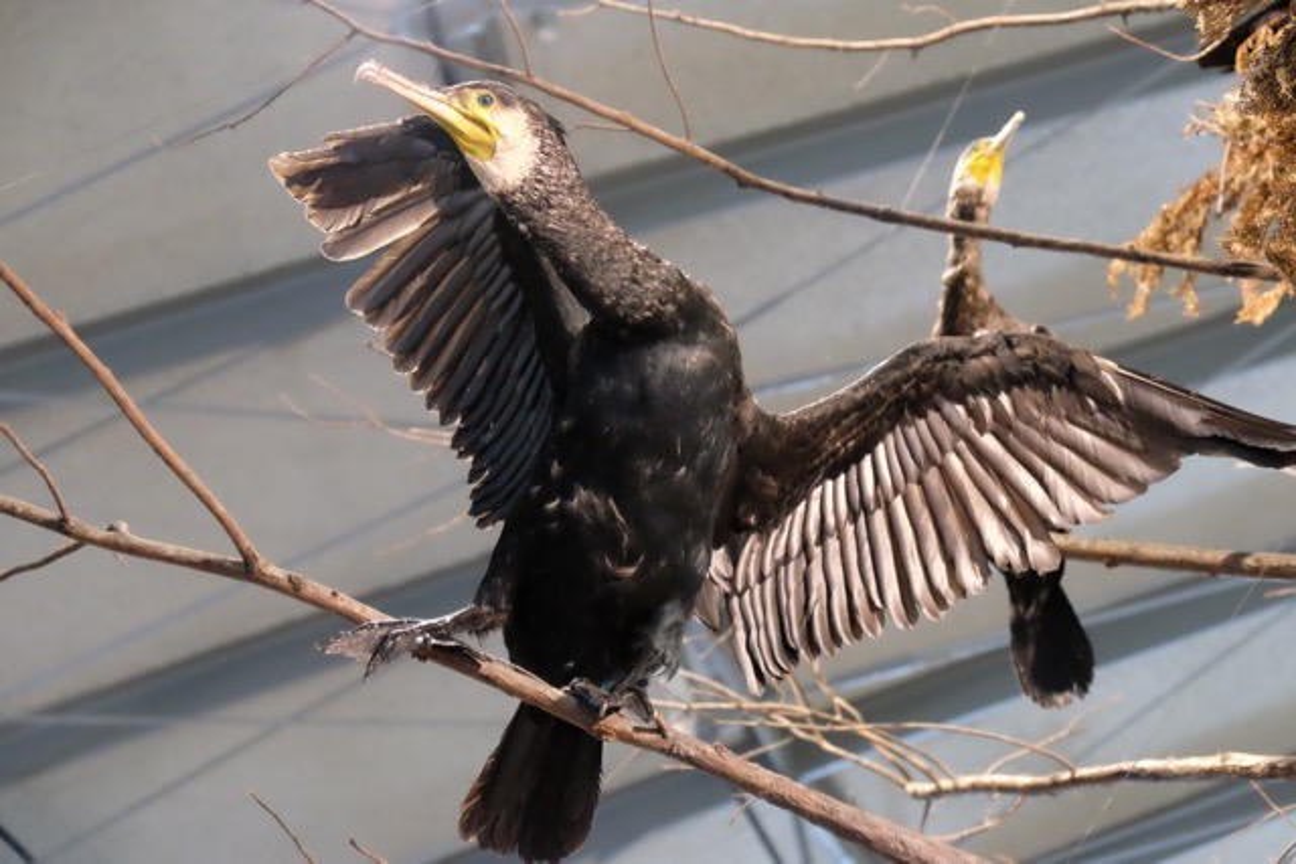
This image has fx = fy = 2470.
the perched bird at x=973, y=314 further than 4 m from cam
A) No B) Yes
A)

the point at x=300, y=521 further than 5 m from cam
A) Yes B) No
B)

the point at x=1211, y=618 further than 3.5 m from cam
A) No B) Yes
A)

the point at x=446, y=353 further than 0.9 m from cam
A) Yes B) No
A)

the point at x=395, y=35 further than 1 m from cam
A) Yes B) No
A)

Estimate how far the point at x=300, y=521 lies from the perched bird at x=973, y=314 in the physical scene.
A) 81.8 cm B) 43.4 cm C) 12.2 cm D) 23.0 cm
A)

